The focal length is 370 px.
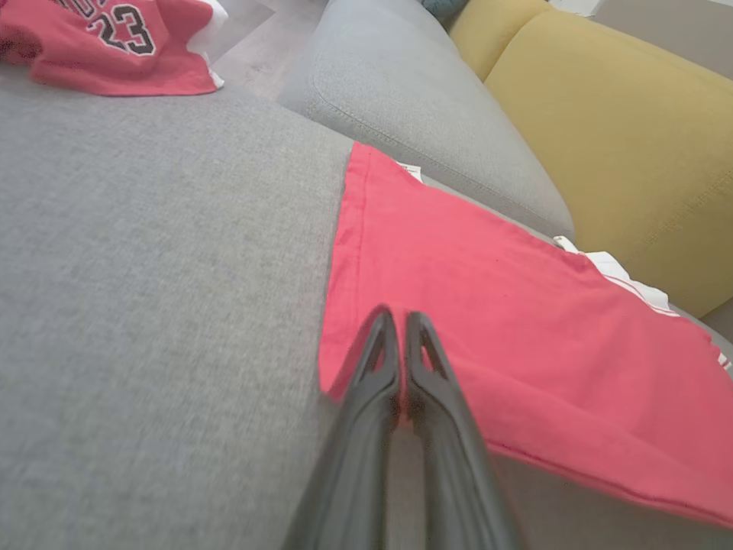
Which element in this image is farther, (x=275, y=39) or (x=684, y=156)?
(x=275, y=39)

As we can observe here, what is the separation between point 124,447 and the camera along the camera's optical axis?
0.118 m

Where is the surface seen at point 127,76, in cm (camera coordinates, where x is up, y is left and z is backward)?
(12.7, 15.3, -25.2)

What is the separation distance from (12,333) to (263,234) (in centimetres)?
10.7

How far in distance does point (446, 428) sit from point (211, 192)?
18.9 cm

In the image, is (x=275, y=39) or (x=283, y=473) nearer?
(x=283, y=473)

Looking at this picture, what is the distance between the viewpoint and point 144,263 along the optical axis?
0.539 ft

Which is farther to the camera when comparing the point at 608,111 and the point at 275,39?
the point at 275,39

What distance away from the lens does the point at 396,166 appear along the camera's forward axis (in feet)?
1.108

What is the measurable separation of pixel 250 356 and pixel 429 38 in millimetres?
1404

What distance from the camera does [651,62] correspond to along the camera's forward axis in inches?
28.80

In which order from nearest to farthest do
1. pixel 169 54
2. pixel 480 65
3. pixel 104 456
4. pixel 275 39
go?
pixel 104 456 < pixel 169 54 < pixel 480 65 < pixel 275 39

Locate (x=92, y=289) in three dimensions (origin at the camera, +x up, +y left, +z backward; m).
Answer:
(-0.006, 0.103, -0.148)

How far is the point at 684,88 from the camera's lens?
0.628m

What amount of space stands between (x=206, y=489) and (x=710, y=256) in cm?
81.3

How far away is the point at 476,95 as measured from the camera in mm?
908

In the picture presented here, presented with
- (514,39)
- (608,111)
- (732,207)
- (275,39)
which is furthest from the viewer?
(275,39)

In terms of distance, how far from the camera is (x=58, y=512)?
0.102 meters

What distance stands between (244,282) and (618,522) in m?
0.225

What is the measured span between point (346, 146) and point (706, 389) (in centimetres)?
39.2

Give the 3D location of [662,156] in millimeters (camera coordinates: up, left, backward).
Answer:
(212, -522, -610)

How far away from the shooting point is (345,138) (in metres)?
0.364

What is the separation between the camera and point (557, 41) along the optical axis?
1.075 meters
